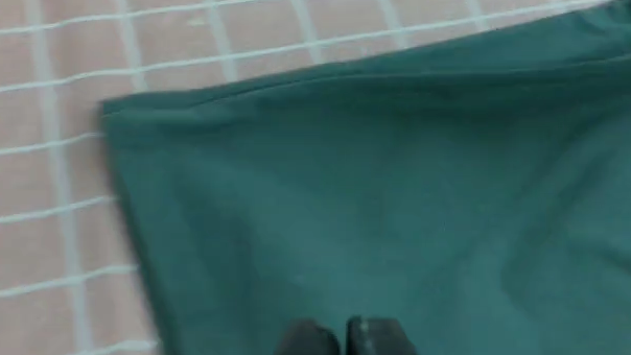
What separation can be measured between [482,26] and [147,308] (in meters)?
0.242

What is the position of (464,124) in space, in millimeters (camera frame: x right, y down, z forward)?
(76, -27, 477)

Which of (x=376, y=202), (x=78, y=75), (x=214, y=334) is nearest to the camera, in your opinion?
(x=214, y=334)

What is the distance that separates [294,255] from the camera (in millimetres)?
437

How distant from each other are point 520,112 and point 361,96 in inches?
3.22

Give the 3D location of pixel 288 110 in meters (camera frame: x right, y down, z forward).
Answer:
(-0.014, -0.035, 0.481)

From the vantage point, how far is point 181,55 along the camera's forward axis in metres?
0.508

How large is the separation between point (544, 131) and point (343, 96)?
104mm

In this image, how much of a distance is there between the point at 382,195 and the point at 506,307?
81mm

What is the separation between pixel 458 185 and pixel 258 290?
11.0 cm

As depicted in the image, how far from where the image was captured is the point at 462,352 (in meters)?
0.403

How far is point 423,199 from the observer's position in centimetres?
45.2

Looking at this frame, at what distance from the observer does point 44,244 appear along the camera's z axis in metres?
0.444

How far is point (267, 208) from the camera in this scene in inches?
17.73

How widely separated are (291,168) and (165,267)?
0.258ft

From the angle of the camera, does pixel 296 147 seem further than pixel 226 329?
Yes

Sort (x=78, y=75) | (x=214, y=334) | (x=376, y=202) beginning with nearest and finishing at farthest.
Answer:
(x=214, y=334) → (x=376, y=202) → (x=78, y=75)

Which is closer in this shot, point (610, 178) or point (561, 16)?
point (610, 178)

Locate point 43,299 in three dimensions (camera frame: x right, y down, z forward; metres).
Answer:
(-0.123, 0.055, 0.429)

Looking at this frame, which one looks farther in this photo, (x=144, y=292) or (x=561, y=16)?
(x=561, y=16)

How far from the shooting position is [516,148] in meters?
0.468

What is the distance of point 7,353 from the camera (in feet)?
1.359

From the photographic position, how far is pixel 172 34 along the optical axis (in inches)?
20.34
